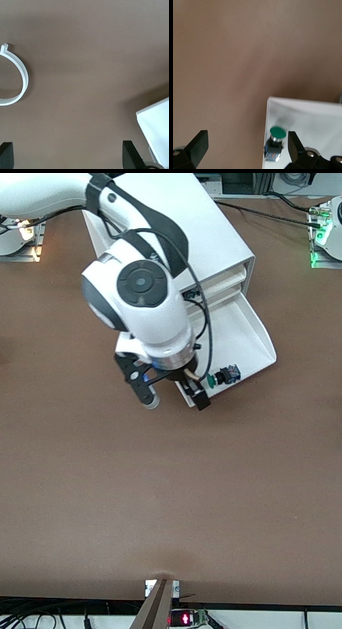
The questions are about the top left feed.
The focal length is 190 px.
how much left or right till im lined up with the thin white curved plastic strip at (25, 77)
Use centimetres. 13.3 centimetres to the left.
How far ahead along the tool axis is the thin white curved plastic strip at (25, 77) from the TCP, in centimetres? The thin white curved plastic strip at (25, 77) is 31.8 centimetres ahead.
